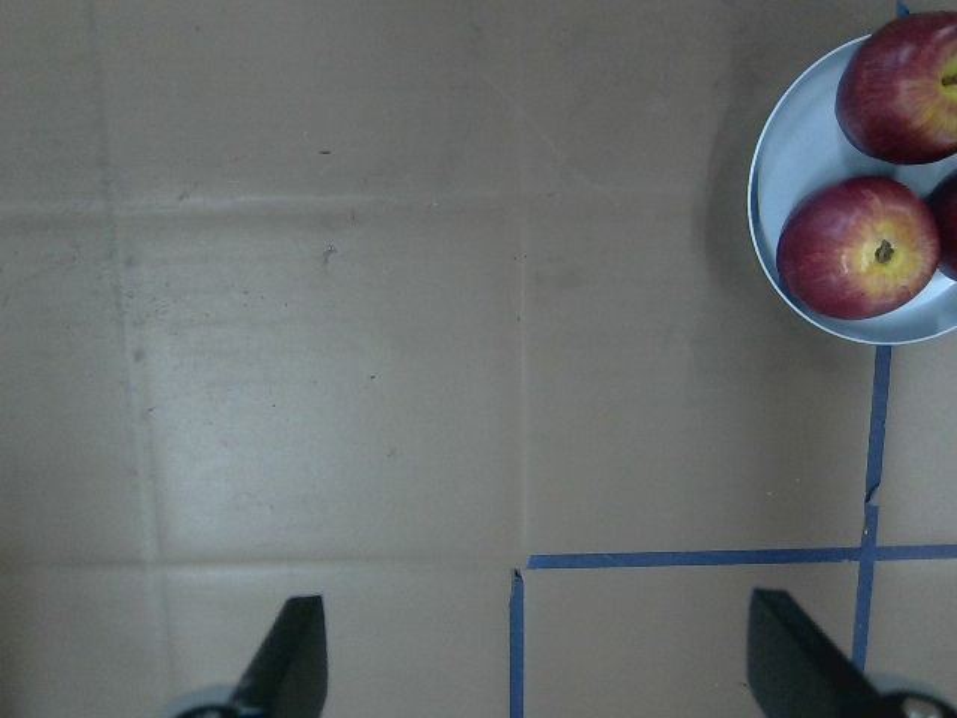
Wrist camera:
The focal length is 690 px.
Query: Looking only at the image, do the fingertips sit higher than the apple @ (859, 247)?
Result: No.
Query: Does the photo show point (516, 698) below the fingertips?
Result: Yes.
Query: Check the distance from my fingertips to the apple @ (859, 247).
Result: 0.301 m in a straight line.
